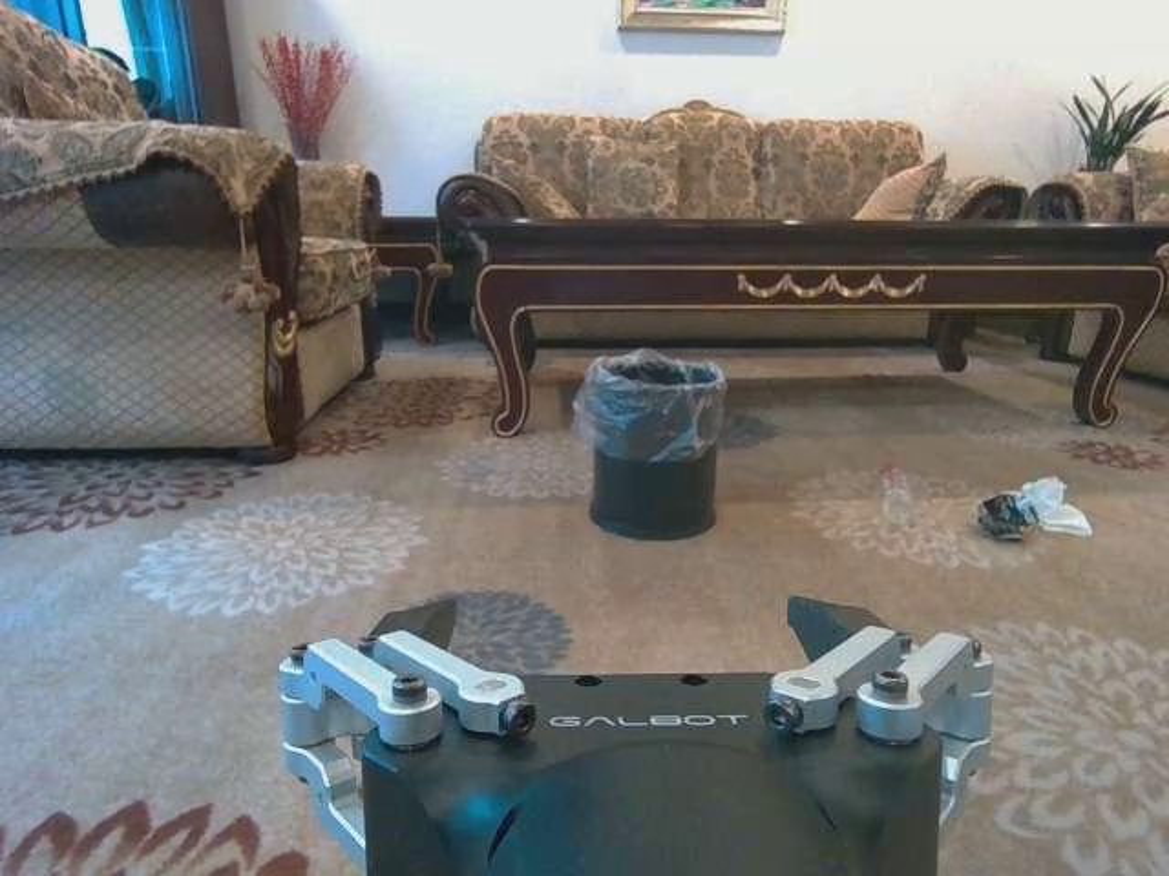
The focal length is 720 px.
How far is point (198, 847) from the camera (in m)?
0.619
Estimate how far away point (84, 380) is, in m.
1.461
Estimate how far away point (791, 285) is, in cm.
171.7
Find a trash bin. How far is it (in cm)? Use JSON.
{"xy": [647, 409], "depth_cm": 115.0}
